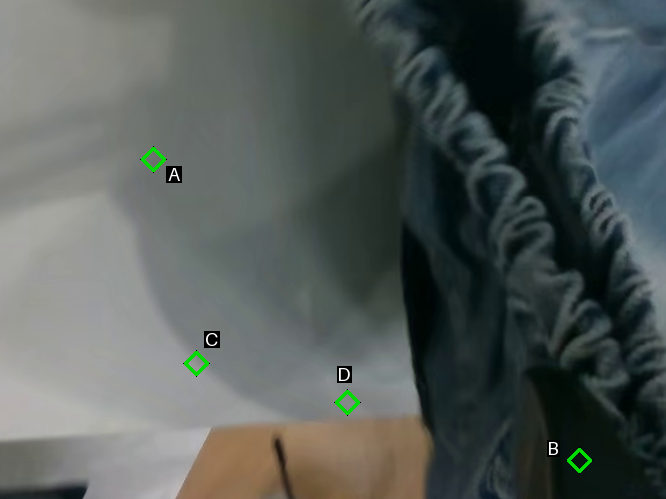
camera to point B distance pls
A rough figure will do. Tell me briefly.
Estimated at 9 cm.
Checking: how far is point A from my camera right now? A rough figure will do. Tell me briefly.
That's 19 cm.
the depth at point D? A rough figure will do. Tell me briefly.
Roughly 32 cm from the viewpoint.
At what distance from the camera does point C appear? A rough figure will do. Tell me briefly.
It's 24 cm away.
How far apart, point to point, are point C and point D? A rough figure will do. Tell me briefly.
Looks like 10 cm.
